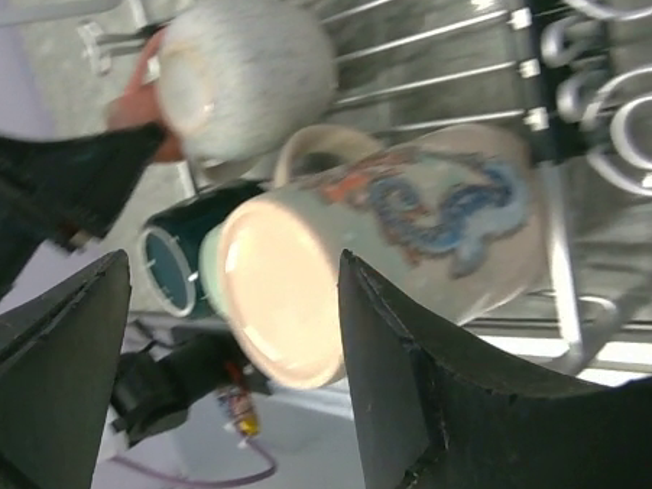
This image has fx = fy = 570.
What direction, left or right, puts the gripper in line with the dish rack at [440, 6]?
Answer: right
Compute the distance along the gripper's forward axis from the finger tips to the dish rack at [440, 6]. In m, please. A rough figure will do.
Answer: 0.21 m
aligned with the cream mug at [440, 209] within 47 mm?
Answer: nope
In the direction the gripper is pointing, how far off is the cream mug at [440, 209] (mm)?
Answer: 56 mm
